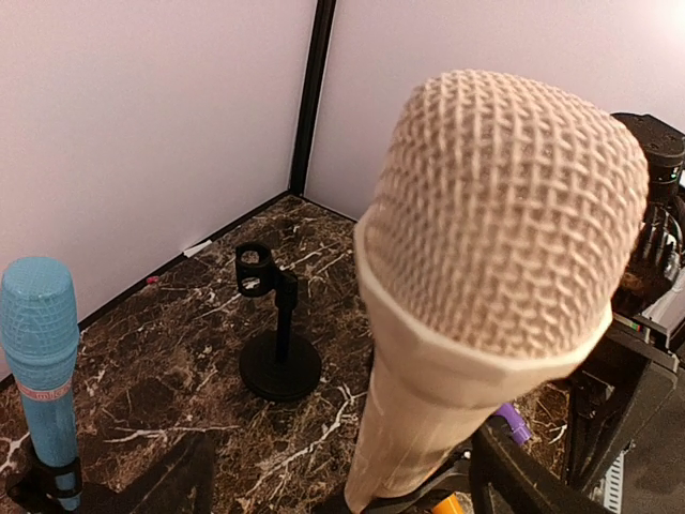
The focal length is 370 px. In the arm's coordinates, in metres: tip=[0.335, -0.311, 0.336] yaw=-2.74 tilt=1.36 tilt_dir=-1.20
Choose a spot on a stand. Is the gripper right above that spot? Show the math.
Stand: pixel (279, 361)
Going straight down, the gripper lands: below the image
Gap right in the image ≈ -0.029 m
Gap up in the image ≈ 0.255 m
Image right, in the arm's axes = (cos(yaw), sin(yaw)) = (cos(-2.74), sin(-2.74)) = (-0.920, -0.391)
Image up, in the arm's axes = (-sin(yaw), cos(yaw)) = (0.391, -0.920)
Move = gap right × image right + gap up × image up = -0.029 × (-0.920, -0.391) + 0.255 × (0.391, -0.920) = (0.126, -0.223) m
Target = tip + move = (0.335, -0.311) + (0.126, -0.223) = (0.461, -0.534) m
Distance to move = √(0.126² + (-0.223)²) = 0.256 m
Lined up (within 0.02 m)? 0.256 ≥ 0.02, so no
